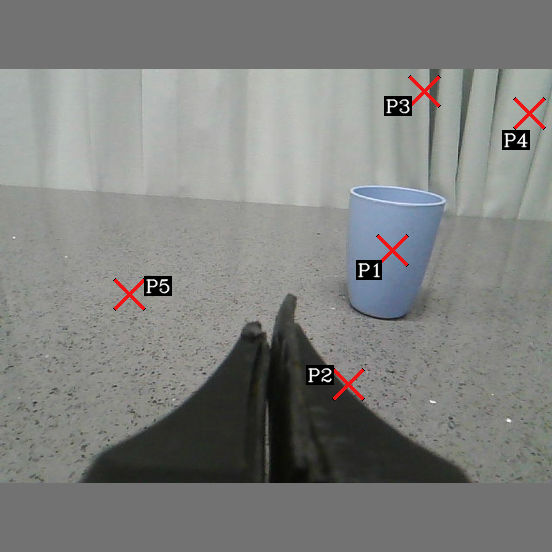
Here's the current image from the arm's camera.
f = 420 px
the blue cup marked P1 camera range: 34 centimetres
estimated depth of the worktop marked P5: 38 centimetres
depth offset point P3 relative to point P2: 43 centimetres
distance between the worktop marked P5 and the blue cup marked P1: 23 centimetres
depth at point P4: 74 centimetres
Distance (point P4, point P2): 69 centimetres
